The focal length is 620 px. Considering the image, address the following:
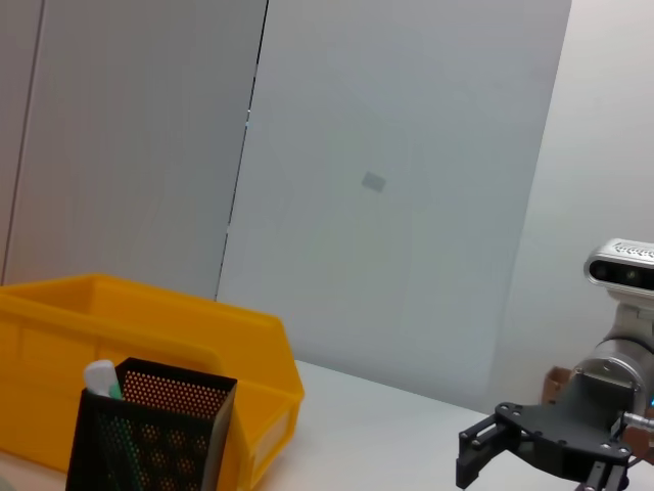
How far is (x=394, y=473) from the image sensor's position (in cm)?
56.5

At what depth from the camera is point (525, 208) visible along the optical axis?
813mm

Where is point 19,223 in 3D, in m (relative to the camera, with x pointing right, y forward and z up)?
(-0.255, 0.533, 0.021)

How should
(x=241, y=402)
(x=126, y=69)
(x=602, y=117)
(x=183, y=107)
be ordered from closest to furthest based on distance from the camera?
(x=241, y=402)
(x=126, y=69)
(x=183, y=107)
(x=602, y=117)

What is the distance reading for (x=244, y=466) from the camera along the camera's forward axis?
0.408 m

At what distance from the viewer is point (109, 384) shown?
13.08 inches

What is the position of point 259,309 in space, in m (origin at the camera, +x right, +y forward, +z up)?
(-0.089, 0.908, -0.089)

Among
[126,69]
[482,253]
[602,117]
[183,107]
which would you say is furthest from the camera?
[602,117]

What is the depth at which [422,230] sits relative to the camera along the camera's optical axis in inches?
33.29

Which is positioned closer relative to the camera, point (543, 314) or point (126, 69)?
point (126, 69)

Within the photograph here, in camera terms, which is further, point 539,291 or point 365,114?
point 539,291

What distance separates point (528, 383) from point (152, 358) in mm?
2519

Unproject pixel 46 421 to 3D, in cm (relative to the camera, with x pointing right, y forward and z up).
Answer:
(-19.6, 45.1, -12.4)

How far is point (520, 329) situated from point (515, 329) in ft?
0.068

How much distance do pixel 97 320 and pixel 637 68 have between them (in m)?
2.518

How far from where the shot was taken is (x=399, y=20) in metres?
0.844

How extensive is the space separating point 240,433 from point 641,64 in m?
2.514

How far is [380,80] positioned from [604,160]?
6.459 feet

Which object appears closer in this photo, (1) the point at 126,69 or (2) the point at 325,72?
(1) the point at 126,69

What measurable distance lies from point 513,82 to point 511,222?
0.181m

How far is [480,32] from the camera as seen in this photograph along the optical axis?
2.686 feet

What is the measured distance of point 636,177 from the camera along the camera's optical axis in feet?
8.156

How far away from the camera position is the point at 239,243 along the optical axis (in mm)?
912
